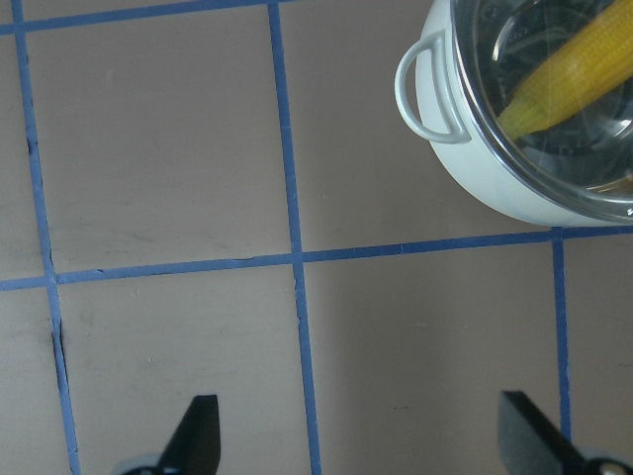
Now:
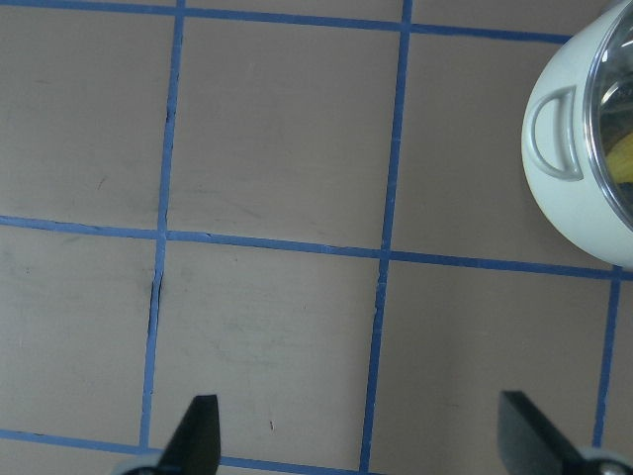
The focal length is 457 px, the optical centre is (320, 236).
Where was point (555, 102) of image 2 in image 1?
[428, 53]
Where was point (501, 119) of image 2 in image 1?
hidden
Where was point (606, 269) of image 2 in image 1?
[545, 231]
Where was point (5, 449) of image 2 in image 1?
out of view
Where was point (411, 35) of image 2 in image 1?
[281, 5]
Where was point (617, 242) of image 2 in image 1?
[531, 207]
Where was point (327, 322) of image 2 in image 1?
[249, 342]
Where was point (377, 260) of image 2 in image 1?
[290, 266]
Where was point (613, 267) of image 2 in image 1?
[551, 228]
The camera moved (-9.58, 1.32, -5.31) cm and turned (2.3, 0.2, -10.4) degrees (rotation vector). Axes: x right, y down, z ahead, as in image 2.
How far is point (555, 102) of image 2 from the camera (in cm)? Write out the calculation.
Same point in image 1: (428, 53)
Lens distortion: small
With the camera's turn undone = (428, 53) rotated by (-2.3, -0.2, 10.4) degrees = (454, 96)
Parallax in x = 454 − 555 = -101 px
Pixels from centre = 454 − 320 = 134 px
Depth = (focal length × move right − pixels from centre × move ahead) / parallax = (457 × (-9.58) − 134 × (-5.31)) / (-101) = (-4378.06 − (-711.54)) / (-101) = -3666.52 / (-101) = 36.3 cm
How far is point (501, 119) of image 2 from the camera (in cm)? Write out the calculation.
Same point in image 1: hidden, so can't triangulate
Depth ≈ 47.2 cm
